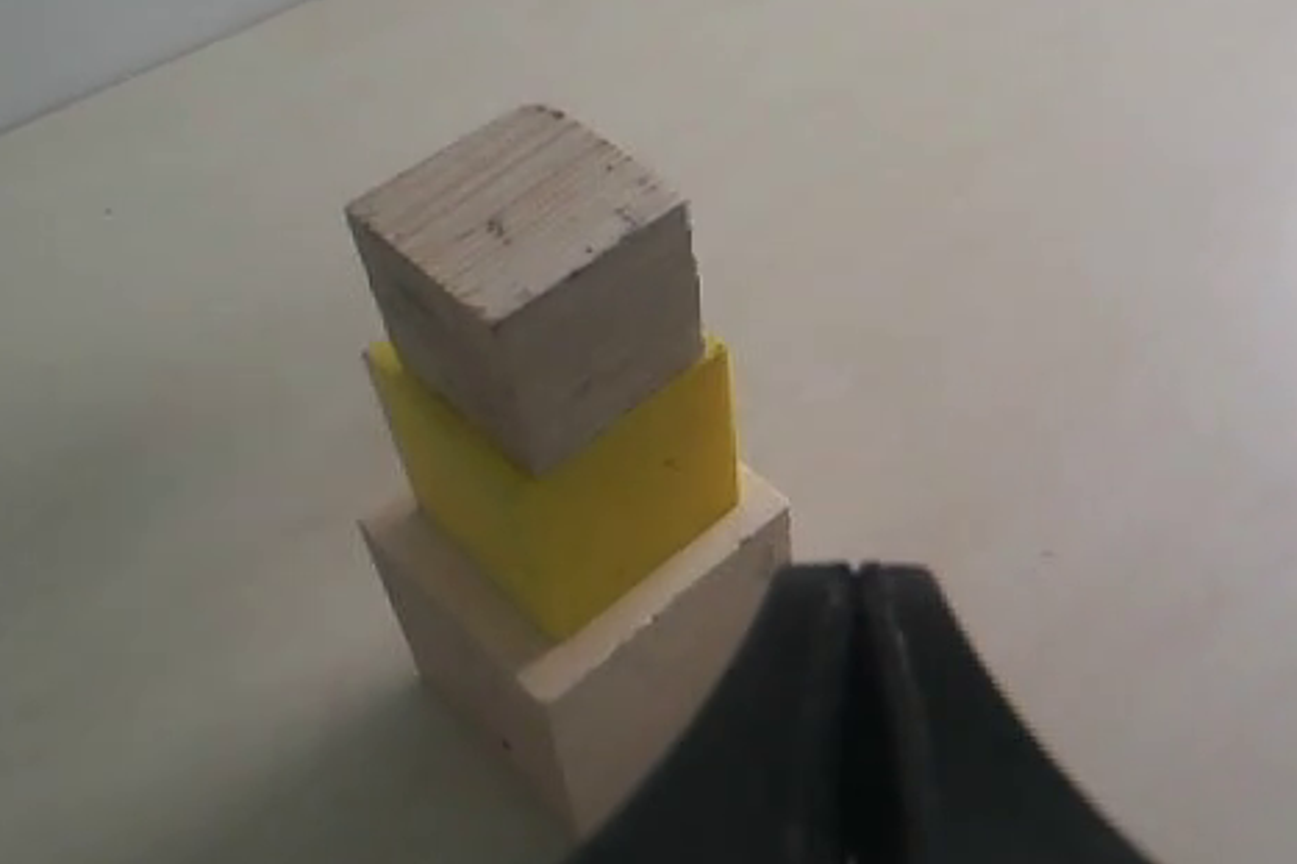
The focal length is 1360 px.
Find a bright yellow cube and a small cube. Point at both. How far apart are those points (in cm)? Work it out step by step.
Bright yellow cube: pixel (570, 537), depth: about 31.0 cm
Small cube: pixel (529, 254), depth: about 26.6 cm
Difference across the image: about 6.3 cm
Depth difference = 31.0 - 26.6 = 4.4 cm
Straight-line distance = sqrt(difference across the image^2 + depth difference^2) = sqrt(6.3^2 + 4.4^2) = 7.7 cm
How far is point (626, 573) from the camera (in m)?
0.34
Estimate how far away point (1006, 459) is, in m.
0.47
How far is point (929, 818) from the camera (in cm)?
7.8
